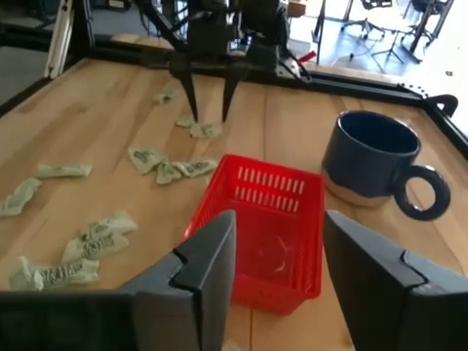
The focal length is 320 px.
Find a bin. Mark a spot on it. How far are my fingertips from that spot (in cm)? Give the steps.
Where the fingertips would meet: pixel (287, 228), depth: about 10.9 cm
Bin: pixel (263, 234), depth: about 33.9 cm
Ahead = object depth - fingertip depth = 33.9 - 10.9 = 23.0 cm
Right of the fingertips: about -0.3 cm
Down from the fingertips: about 4.6 cm
Distance = sqrt(ahead^2 + right^2 + down^2) = sqrt(23.0^2 + (-0.3)^2 + 4.6^2) = 23.5 cm
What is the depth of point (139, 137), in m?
0.446
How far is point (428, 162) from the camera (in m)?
0.512
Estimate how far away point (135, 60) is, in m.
0.641
